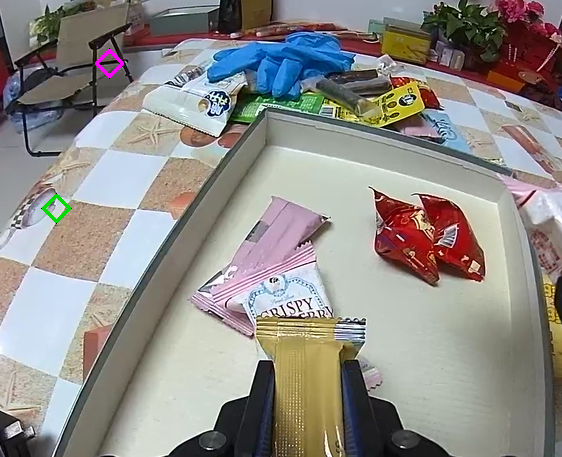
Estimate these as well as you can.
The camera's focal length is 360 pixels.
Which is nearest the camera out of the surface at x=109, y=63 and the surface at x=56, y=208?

The surface at x=56, y=208

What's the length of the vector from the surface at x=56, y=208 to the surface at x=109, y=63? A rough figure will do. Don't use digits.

One thousand three hundred forty-two millimetres

